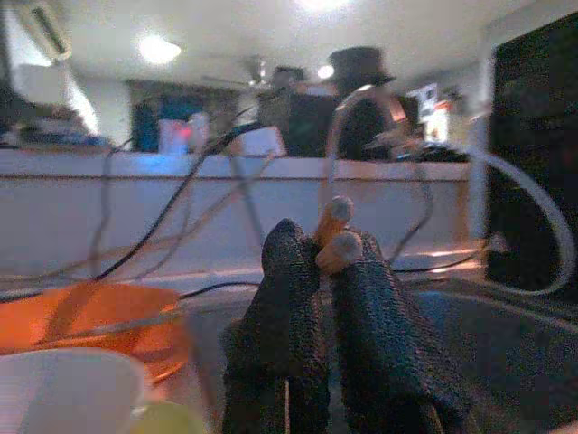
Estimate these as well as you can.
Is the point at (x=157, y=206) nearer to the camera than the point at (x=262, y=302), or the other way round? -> point at (x=262, y=302)
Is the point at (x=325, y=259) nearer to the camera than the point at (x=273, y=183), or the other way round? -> point at (x=325, y=259)
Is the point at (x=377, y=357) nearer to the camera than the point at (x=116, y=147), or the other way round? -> point at (x=377, y=357)
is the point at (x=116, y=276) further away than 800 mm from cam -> nope
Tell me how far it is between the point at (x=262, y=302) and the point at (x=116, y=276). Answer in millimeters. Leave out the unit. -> 545
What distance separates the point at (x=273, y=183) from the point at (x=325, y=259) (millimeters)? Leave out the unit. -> 544
